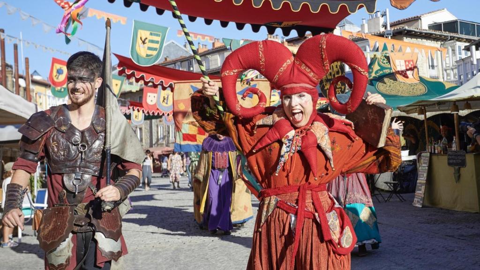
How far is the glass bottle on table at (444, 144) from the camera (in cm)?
1131.2
